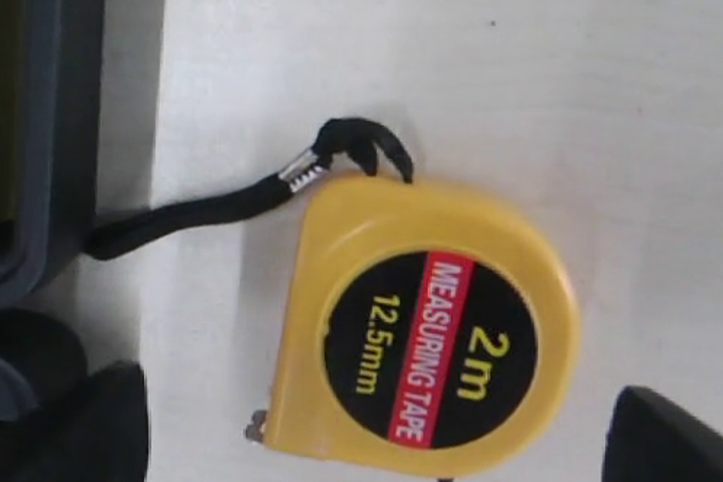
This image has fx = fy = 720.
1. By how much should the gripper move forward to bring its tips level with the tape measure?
20 mm
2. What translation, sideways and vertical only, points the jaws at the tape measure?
11 mm to the right / 12 mm up
